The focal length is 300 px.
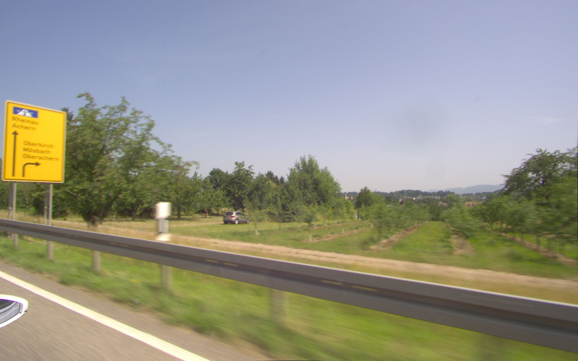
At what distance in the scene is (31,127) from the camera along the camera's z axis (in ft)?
34.9

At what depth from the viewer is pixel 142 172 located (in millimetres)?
13952

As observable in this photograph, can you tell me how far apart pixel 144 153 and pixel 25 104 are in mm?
4750

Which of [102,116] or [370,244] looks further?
[370,244]

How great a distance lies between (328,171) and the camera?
58.7 meters

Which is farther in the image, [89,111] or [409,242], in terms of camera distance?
[409,242]

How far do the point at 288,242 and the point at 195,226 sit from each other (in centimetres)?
1508

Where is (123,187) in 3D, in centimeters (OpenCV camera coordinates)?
(-706, 5, 1258)

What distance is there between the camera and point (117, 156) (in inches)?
638

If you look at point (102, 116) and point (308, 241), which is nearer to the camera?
point (102, 116)

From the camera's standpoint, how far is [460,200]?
17134 mm

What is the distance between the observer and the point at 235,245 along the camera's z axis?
18.9 metres

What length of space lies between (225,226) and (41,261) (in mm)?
27741

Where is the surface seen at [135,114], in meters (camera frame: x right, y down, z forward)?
(-7.37, -3.28, 14.15)

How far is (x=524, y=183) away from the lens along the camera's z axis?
39.6 meters

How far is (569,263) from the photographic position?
15944mm

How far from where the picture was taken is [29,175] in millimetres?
10470

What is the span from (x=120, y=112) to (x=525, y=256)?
23587 millimetres

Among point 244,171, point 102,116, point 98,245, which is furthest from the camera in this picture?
point 244,171

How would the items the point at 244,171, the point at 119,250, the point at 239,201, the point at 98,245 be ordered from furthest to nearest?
the point at 244,171 > the point at 239,201 > the point at 98,245 > the point at 119,250

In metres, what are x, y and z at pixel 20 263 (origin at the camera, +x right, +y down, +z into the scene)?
(-5.36, 1.48, 5.89)

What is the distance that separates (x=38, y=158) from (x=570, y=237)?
23399 mm

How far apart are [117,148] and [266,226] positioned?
20974 millimetres
